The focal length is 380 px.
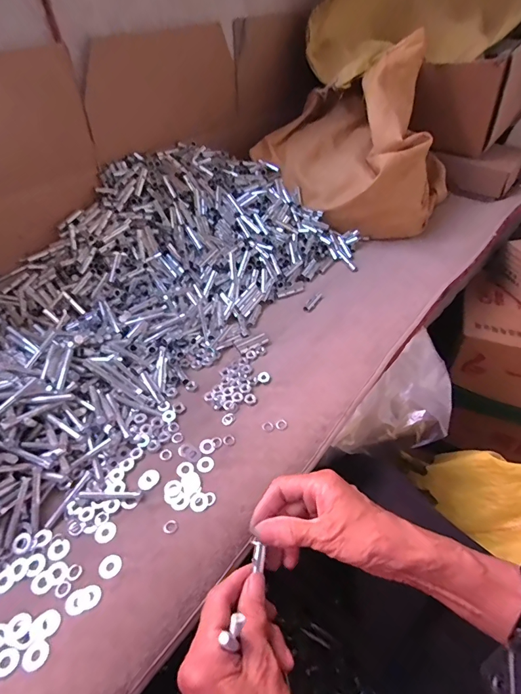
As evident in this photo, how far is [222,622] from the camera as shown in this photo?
0.259 meters

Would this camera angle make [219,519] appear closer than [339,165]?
Yes

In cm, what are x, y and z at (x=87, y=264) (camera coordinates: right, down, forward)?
(-25.1, -12.0, 55.6)

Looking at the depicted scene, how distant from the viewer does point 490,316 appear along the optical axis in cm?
65.5

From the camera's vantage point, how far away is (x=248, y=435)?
16.25 inches

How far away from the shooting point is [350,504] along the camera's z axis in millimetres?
301

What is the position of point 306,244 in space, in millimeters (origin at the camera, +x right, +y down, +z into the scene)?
(75, -168, 628)

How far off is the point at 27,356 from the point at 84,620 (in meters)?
0.274

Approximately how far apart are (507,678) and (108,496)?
12.91 inches

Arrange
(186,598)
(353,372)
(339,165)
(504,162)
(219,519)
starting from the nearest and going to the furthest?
(186,598)
(219,519)
(353,372)
(339,165)
(504,162)

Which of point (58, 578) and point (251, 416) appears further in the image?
point (251, 416)

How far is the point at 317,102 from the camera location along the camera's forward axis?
2.240 feet

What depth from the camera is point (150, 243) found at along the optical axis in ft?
1.876

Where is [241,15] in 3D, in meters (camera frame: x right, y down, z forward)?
(-0.031, -0.551, 0.637)

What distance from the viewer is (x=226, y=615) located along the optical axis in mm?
265

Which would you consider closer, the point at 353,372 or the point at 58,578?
the point at 58,578

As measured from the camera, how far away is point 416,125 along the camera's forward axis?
75.3 centimetres

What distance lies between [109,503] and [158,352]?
181 mm

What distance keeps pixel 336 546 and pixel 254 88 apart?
0.839 meters

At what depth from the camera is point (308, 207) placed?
2.100 feet

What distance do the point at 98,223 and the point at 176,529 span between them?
0.450 meters

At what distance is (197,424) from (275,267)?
11.13 inches

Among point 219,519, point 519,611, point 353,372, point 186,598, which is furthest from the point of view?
point 353,372
